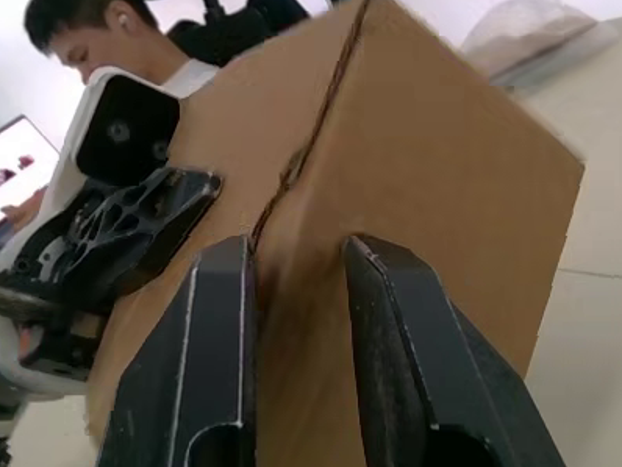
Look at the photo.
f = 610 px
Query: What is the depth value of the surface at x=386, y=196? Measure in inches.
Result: 4.5 inches
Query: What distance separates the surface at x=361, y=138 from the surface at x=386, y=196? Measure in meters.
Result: 0.012 meters
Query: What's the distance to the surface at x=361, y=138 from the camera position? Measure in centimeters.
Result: 11.0 centimeters
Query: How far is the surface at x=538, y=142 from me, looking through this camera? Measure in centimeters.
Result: 14.1 centimeters
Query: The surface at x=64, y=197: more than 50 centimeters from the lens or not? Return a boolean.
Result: false
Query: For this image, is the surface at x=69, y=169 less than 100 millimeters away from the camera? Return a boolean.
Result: false
